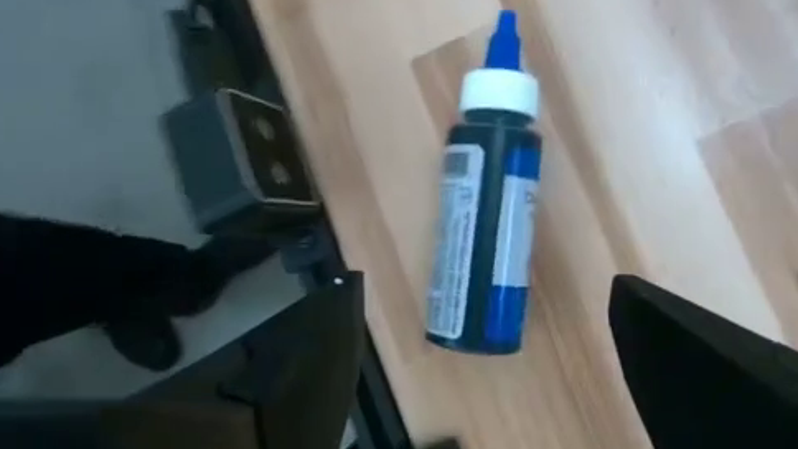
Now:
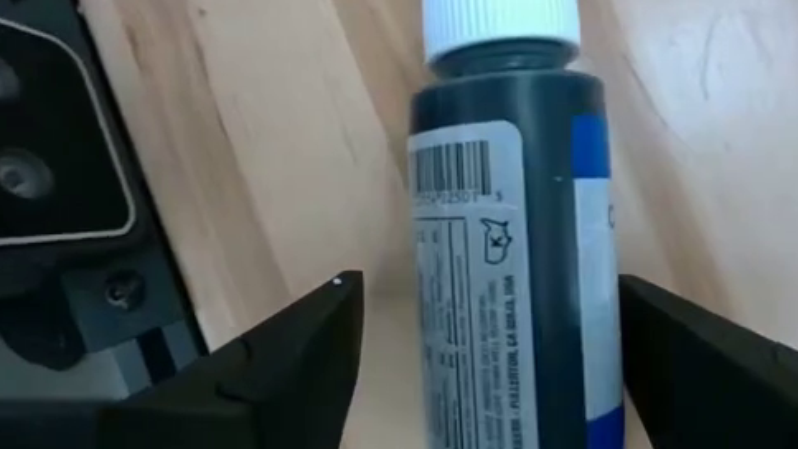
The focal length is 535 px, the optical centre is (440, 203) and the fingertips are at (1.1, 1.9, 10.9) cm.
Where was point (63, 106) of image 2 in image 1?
[284, 141]
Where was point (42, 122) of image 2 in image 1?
[280, 149]
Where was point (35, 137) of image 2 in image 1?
[279, 156]
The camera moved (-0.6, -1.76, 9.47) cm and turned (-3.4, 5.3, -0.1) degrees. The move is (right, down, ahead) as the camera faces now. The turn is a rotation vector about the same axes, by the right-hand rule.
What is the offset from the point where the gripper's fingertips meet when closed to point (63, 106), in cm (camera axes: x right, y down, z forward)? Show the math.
Same point in image 1: (284, 141)
Lens distortion: small
Corrected for the turn = (284, 141) rotated by (3.4, -5.3, 0.1) degrees = (227, 106)
Parallax in x = 227 - 63 = 164 px
Pixels from centre = 227 - 440 = -213 px
Depth = (focal length * move right - pixels from centre * move ahead) / parallax = (535 * (-0.6) - (-213) * 9.47) / 164 = (-321 - (-2017.11)) / 164 = 1696.11 / 164 = 10.3 cm
Right of the camera = (x - centre x) * depth / focal length = (63 - 440) * 10.3 / 535 = -7.3 cm
Down from the camera = (y - centre y) * depth / focal length = (106 - 203) * 10.3 / 535 = -1.9 cm
From the fingertips = (right, down, depth) - fingertips = (-7.3, -1.9, 10.3) - (1.1, 1.9, 10.9) = (-8.4, -3.8, -0.6) cm
Would closing now pinch that exact spot? no
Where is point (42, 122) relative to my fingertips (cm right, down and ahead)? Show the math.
Same point in image 1: (280, 149)
Lens distortion: small
Corrected for the turn = (280, 149) rotated by (3.4, -5.3, 0.1) degrees = (223, 114)
Parallax in x = 223 - 42 = 181 px
Pixels from centre = 223 - 440 = -217 px
Depth = (focal length * move right - pixels from centre * move ahead) / parallax = (535 * (-0.6) - (-217) * 9.47) / 181 = (-321 - (-2054.99)) / 181 = 1733.99 / 181 = 9.6 cm
Right of the camera = (x - centre x) * depth / focal length = (42 - 440) * 9.6 / 535 = -7.1 cm
Down from the camera = (y - centre y) * depth / focal length = (122 - 203) * 9.6 / 535 = -1.5 cm
From the fingertips = (right, down, depth) - fingertips = (-7.1, -1.5, 9.6) - (1.1, 1.9, 10.9) = (-8.2, -3.4, -1.3) cm
Would closing now pinch that exact spot? no
